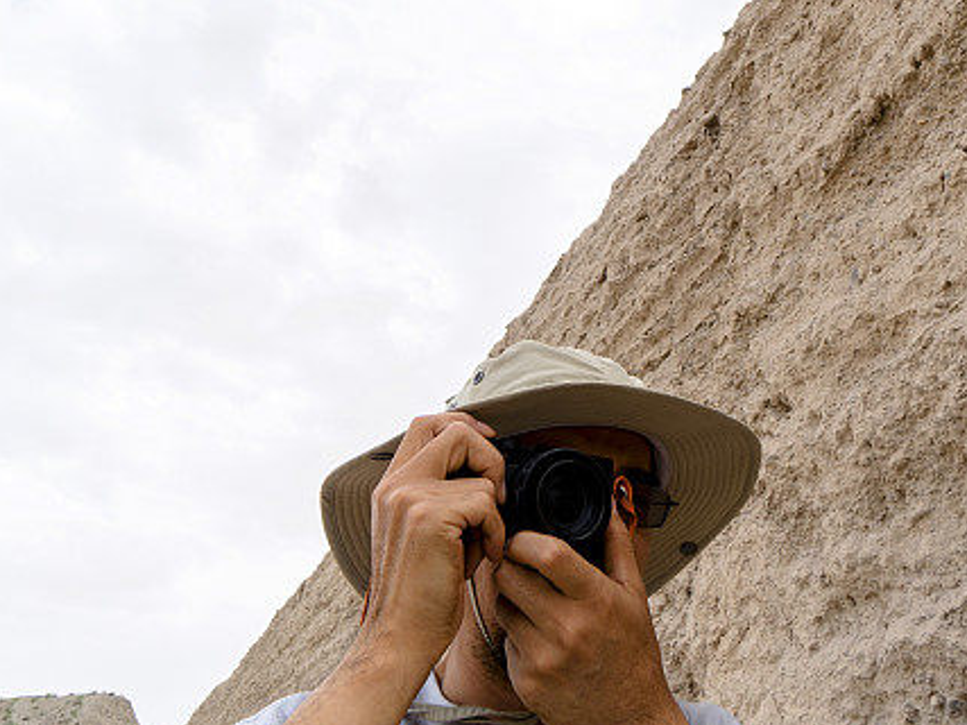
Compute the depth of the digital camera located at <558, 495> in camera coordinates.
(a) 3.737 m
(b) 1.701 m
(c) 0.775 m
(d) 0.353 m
(c) 0.775 m
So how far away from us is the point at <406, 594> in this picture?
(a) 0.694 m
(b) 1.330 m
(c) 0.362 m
(a) 0.694 m
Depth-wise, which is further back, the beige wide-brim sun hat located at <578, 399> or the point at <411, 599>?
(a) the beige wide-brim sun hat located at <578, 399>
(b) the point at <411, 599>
(a) the beige wide-brim sun hat located at <578, 399>
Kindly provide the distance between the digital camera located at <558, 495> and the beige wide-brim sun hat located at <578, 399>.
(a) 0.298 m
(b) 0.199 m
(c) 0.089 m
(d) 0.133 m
(d) 0.133 m
